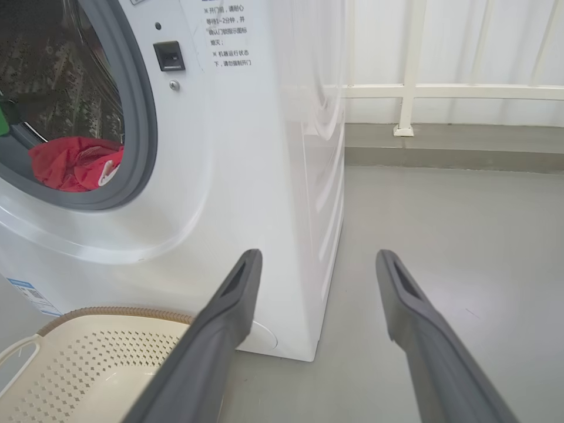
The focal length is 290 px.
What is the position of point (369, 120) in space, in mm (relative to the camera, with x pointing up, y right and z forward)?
(388, 371, 1230)

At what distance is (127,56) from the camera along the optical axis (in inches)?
10.42

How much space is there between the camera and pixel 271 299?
1.253ft

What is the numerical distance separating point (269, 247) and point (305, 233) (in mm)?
45

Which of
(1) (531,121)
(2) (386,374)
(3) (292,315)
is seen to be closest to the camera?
(3) (292,315)

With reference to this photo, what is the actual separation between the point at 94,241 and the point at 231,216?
0.838ft

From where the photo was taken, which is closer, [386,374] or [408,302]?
[408,302]

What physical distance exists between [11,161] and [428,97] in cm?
117.3

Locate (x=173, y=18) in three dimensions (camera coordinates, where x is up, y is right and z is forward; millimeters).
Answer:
(149, -84, 238)

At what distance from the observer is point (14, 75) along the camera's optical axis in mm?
497

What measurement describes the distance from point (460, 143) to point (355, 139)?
1.249 ft

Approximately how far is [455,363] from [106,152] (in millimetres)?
524

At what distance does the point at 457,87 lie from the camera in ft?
3.33

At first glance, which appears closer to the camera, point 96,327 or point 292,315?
point 292,315

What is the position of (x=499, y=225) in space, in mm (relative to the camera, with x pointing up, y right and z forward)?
(-35, 592, 728)

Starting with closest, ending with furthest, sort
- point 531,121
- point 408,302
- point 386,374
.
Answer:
point 408,302
point 386,374
point 531,121

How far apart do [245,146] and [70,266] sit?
392 mm

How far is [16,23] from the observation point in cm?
50.9

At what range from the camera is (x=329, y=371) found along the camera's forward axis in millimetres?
473

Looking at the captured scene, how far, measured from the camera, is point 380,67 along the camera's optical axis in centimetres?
109.4

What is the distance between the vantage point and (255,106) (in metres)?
0.24

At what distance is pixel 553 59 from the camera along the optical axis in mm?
891

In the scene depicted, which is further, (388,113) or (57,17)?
(388,113)
